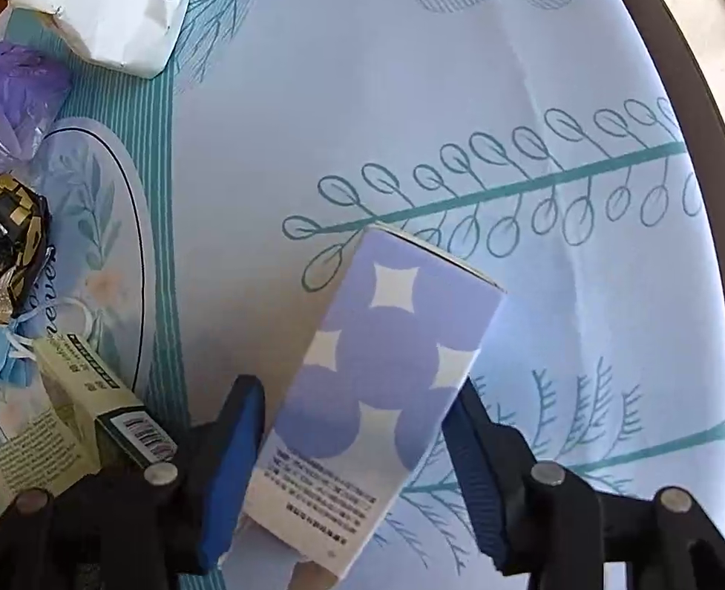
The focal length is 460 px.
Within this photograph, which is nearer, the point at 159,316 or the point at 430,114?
the point at 430,114

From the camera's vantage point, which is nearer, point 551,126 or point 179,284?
point 551,126

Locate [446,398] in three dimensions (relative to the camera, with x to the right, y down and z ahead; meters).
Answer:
(0.020, 0.025, 0.105)

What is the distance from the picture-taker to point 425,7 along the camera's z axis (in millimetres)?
136

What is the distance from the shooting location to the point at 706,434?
101 millimetres

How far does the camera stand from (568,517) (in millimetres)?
66

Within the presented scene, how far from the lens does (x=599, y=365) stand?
114mm

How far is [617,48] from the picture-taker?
11.4 centimetres

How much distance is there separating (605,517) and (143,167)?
0.655ft

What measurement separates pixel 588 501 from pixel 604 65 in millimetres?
124

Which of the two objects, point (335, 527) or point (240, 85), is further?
point (240, 85)

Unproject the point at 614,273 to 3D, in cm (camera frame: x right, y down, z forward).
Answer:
(7.1, -0.5, 11.4)

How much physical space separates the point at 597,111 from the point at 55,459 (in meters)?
0.238

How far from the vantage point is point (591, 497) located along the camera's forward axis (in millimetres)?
71

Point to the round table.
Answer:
[499, 16]

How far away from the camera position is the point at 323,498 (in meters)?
0.106

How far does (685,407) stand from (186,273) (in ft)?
0.572

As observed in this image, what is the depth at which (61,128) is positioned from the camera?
0.655 ft
